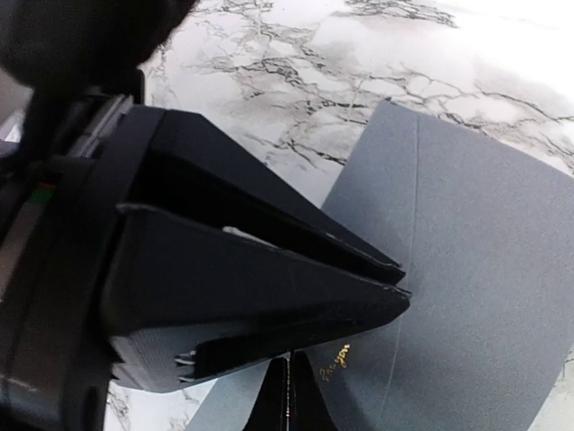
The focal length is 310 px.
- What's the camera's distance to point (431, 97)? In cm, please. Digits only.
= 11.6
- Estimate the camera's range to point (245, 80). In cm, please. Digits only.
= 16.2
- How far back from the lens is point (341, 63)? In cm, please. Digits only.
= 14.0
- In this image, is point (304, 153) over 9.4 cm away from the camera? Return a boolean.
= True
